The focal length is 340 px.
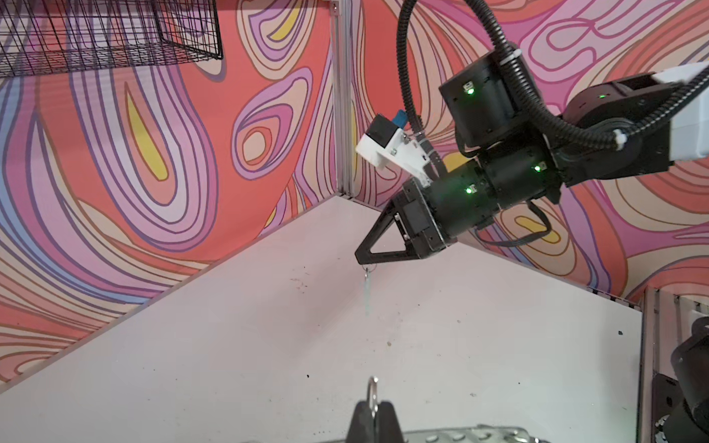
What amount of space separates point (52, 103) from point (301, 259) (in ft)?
1.424

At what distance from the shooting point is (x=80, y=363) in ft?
1.688

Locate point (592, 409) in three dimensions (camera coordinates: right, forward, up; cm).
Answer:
(31.4, 42.0, -23.1)

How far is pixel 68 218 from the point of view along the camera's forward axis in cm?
52.5

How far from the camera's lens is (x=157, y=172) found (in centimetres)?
60.4

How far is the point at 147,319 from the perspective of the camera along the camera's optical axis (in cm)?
58.3

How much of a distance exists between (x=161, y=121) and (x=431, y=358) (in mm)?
568

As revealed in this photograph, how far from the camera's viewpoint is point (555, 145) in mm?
262

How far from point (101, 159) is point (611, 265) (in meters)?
0.910

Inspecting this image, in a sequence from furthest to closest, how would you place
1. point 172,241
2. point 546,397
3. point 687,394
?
point 172,241 → point 546,397 → point 687,394

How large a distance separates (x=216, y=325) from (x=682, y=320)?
0.781m

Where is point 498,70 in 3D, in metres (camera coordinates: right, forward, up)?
(0.118, 0.272, 0.115)

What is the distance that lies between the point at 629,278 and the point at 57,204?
97.4 cm

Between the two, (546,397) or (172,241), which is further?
(172,241)

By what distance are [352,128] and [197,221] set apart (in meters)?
0.447

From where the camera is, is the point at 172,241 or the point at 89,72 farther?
the point at 172,241

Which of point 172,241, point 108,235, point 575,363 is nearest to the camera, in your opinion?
point 575,363

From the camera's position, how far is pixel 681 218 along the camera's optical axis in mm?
536

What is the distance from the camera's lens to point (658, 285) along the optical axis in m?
0.594

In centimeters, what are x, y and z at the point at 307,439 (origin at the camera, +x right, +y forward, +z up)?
(-5.7, 40.9, -24.9)

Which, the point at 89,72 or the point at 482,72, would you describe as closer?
the point at 482,72

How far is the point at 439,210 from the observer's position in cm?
31.6

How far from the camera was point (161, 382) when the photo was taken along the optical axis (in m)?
0.480
